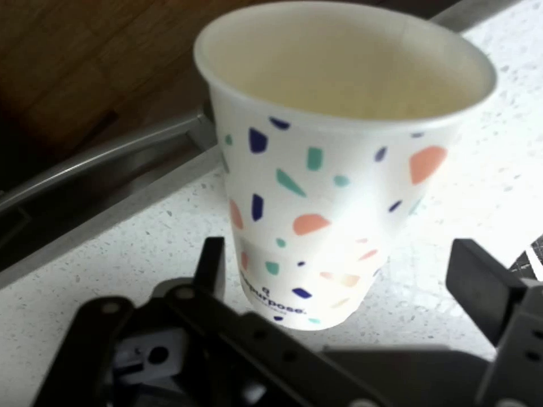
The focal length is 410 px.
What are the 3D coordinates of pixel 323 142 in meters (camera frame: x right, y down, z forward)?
(0.012, -0.014, 0.097)

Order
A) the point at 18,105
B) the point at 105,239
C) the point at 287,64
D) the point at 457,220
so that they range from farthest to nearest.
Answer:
the point at 18,105 > the point at 105,239 > the point at 457,220 > the point at 287,64

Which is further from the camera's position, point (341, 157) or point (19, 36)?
point (19, 36)

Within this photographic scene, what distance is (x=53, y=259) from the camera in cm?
25.3

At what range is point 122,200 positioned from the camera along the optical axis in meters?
0.244

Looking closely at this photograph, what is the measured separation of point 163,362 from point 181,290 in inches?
0.82

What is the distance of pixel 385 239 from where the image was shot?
0.442ft

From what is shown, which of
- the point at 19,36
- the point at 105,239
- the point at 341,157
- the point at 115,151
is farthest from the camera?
the point at 19,36

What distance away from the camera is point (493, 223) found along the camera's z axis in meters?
0.207

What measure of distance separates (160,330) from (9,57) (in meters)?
1.274

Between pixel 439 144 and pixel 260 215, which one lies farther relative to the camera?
pixel 260 215

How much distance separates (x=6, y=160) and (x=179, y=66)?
54.9 centimetres

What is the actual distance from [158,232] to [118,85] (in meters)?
1.011

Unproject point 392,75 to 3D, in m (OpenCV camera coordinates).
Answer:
(0.036, -0.038, 0.125)

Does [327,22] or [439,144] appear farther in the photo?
[327,22]

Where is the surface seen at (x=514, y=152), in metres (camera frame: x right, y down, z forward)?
(0.105, -0.022, 0.185)

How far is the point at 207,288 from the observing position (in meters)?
0.123

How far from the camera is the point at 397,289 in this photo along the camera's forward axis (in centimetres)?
24.0

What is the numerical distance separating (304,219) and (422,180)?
34mm

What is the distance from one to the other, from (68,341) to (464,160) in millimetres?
171

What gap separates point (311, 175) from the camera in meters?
0.105

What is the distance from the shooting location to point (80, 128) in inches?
47.27

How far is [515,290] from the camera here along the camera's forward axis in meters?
0.125
